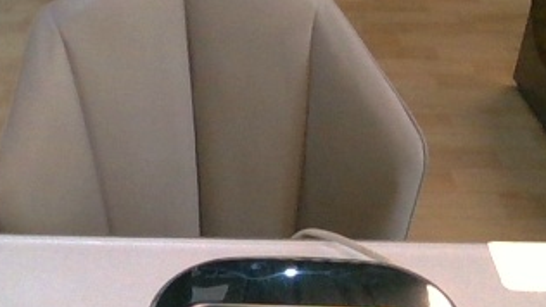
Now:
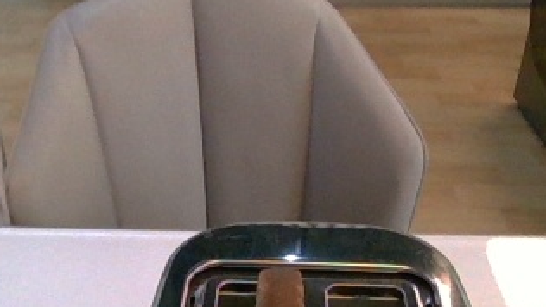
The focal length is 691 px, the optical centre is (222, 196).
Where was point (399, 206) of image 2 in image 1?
[398, 207]
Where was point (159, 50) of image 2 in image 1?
[150, 45]
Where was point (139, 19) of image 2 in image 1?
[128, 13]
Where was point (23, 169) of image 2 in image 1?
[8, 172]
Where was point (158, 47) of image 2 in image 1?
[148, 41]
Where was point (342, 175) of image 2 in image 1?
[340, 173]
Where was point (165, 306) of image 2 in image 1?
out of view
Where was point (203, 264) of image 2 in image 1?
out of view
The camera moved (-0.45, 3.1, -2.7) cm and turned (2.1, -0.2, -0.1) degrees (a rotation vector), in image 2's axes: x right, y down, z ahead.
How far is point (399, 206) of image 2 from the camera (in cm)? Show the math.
Same point in image 1: (398, 207)
Lens distortion: small
Corrected for the turn = (398, 207) rotated by (-2.1, 0.2, 0.1) degrees = (401, 233)
Shift in y = 233 − 206 = 27 px
Pixels from centre = 233 − 196 = 37 px
Depth = (focal length × move down − pixels from centre × move ahead) ÷ shift = (691 × 3.1 − 37 × (-2.7)) ÷ 27 = (2142.1 − (-99.9)) ÷ 27 = 2242 ÷ 27 = 83.0 cm
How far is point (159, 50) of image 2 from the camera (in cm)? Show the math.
Same point in image 1: (150, 45)
Lens distortion: small
Corrected for the turn = (150, 45) rotated by (-2.1, 0.2, 0.1) degrees = (153, 71)
Shift in y = 71 − 50 = 21 px
Pixels from centre = 71 − 196 = -125 px
Depth = (focal length × move down − pixels from centre × move ahead) ÷ shift = (691 × 3.1 − (-125) × (-2.7)) ÷ 21 = (2142.1 − 337.5) ÷ 21 = 1804.6 ÷ 21 = 85.9 cm
